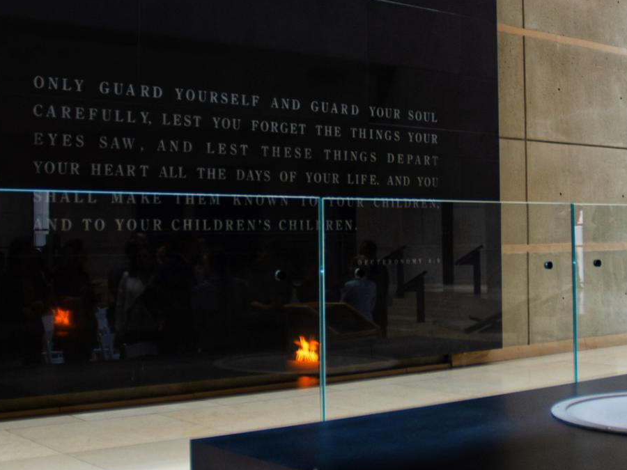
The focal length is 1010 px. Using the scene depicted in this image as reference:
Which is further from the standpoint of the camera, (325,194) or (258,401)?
(325,194)

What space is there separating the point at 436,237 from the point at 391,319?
851 millimetres

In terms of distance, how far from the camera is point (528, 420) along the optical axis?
522 cm

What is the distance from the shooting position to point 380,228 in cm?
753

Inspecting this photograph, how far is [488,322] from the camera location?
8112 mm

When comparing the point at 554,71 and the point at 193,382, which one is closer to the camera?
the point at 193,382

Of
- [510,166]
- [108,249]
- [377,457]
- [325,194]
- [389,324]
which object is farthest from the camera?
[510,166]

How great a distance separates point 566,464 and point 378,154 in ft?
20.2

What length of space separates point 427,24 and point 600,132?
3117mm

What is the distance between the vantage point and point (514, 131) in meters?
11.5

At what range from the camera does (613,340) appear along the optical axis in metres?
9.53

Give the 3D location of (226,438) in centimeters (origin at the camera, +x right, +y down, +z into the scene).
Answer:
(-43, 101, 514)

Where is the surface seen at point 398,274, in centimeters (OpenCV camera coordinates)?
(64, 29, 755)

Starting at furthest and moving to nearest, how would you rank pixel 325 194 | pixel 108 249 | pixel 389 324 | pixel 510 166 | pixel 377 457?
pixel 510 166
pixel 325 194
pixel 389 324
pixel 108 249
pixel 377 457

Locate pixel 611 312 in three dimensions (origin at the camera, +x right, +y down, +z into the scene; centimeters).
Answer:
(256, 66, 864)

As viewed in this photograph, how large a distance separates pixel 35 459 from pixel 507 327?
4052mm

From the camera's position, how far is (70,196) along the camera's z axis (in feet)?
19.2

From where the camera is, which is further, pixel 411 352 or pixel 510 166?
pixel 510 166

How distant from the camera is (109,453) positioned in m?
5.91

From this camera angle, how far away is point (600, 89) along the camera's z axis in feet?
40.7

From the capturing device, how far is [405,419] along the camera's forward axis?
543 cm

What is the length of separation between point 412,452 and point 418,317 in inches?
125

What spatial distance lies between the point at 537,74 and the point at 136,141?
5482 mm
